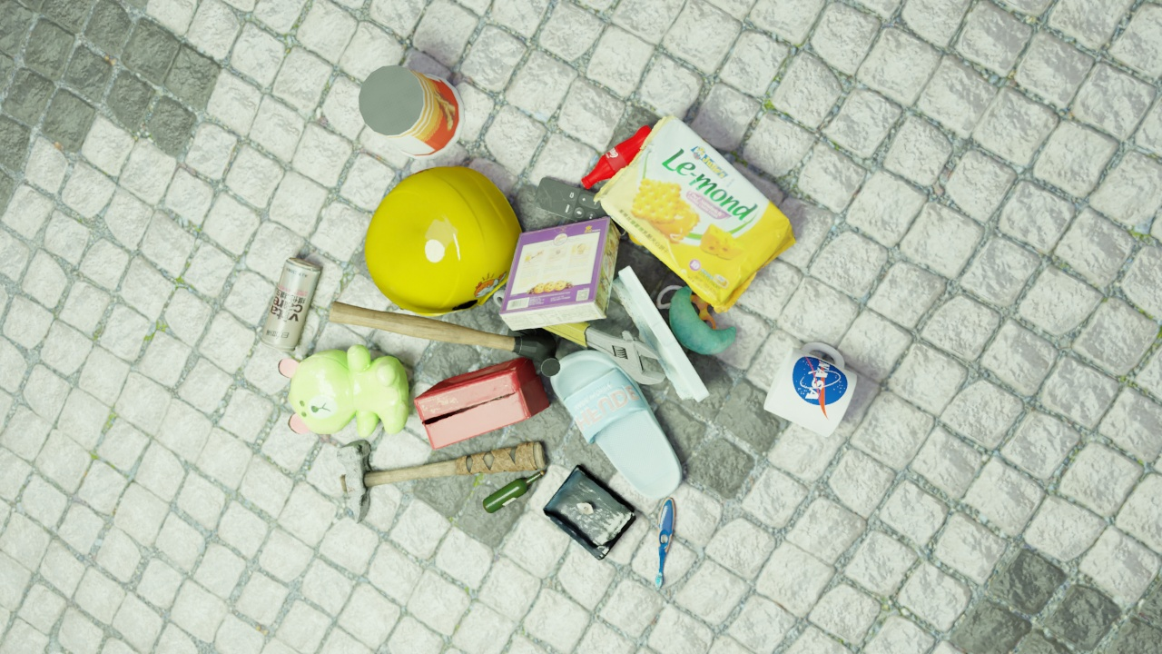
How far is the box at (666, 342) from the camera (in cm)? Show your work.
Opposite edges: (617, 272), (699, 401)
Actual size across the view ≈ 20.4 cm
Apparent size = sqrt((699 - 617)^2 + (401 - 272)^2) = 153 px
Focal length ≈ 830 px
Distance = focal length * actual size / apparent size = 830 * 20.4 / 153 = 110.7 cm
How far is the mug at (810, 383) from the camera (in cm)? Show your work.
Opposite edges: (832, 346), (796, 424)
Actual size across the view ≈ 11.4 cm
Apparent size = sqrt((832 - 796)^2 + (424 - 346)^2) = 86 px
Distance = focal length * actual size / apparent size = 830 * 11.4 / 86 = 110.0 cm
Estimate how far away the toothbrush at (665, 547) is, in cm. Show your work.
Opposite edges: (669, 497), (659, 588)
Actual size across the view ≈ 13.1 cm
Apparent size = sqrt((669 - 659)^2 + (588 - 497)^2) = 92 px
Distance = focal length * actual size / apparent size = 830 * 13.1 / 92 = 118.2 cm
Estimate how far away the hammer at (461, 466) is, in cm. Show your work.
Opposite edges: (345, 498), (543, 443)
Actual size across the view ≈ 30.6 cm
Apparent size = sqrt((543 - 345)^2 + (498 - 443)^2) = 205 px
Distance = focal length * actual size / apparent size = 830 * 30.6 / 205 = 123.9 cm
